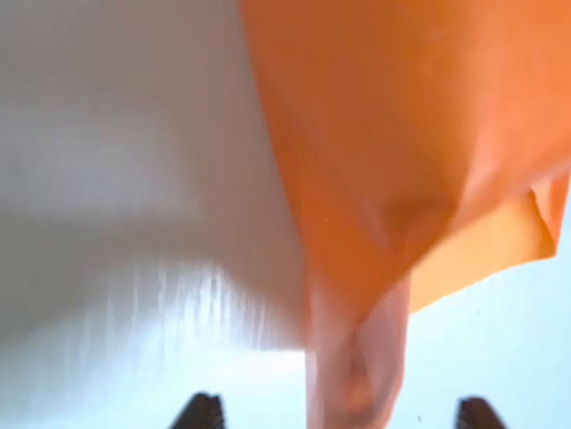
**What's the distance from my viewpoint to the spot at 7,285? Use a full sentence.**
The estimated depth of the spot at 7,285 from the camera is 116 millimetres.

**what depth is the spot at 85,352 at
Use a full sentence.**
The z-distance from the camera to the spot at 85,352 is 126 millimetres.

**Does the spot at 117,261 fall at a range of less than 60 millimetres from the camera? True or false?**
false

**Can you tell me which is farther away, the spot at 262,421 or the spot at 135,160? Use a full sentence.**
For the spot at 262,421 versus the spot at 135,160, the deeper object is the spot at 262,421.

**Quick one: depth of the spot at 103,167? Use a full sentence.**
The camera sees the spot at 103,167 at a depth of 115 millimetres.

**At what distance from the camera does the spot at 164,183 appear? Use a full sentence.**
The spot at 164,183 has a depth from the camera of 121 millimetres.

